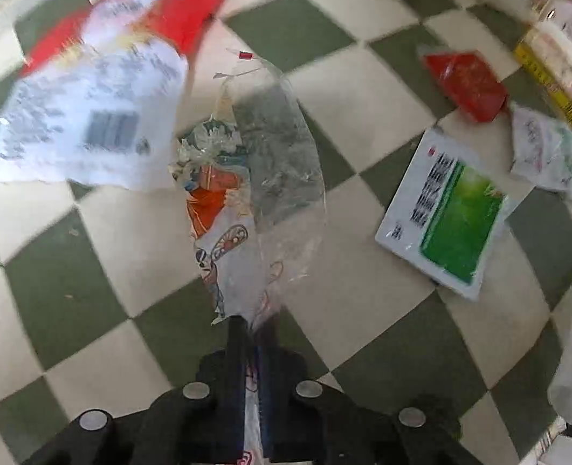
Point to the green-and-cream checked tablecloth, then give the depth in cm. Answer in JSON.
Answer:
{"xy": [51, 259], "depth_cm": 16.3}

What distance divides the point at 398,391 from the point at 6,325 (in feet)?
0.80

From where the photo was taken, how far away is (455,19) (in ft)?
0.78

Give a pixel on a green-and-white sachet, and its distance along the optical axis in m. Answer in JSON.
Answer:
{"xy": [444, 223], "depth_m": 0.182}

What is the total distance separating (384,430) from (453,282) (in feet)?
0.44

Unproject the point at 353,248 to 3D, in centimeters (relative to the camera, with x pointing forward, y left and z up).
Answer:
(17.5, -3.7, -0.9)

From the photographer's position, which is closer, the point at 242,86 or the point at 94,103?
the point at 242,86

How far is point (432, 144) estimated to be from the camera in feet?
0.64

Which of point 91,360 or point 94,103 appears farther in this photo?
point 94,103

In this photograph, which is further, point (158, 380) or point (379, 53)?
point (379, 53)

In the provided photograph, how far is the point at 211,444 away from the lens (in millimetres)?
61

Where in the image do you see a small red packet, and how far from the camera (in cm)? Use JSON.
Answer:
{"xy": [469, 84], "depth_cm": 21.3}

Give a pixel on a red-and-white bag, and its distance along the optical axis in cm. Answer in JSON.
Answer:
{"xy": [105, 93], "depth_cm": 18.3}

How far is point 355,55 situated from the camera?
0.21 meters

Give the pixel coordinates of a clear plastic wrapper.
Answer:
[262, 174]

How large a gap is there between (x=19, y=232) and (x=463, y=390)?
0.30m

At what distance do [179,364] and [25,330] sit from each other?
0.354 ft

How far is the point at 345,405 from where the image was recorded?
0.07 m

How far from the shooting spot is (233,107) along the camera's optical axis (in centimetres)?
14.7

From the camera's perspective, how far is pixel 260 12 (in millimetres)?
217

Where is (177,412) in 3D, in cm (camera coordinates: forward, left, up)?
(6.5, 2.4, -4.2)

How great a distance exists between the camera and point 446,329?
0.548 ft
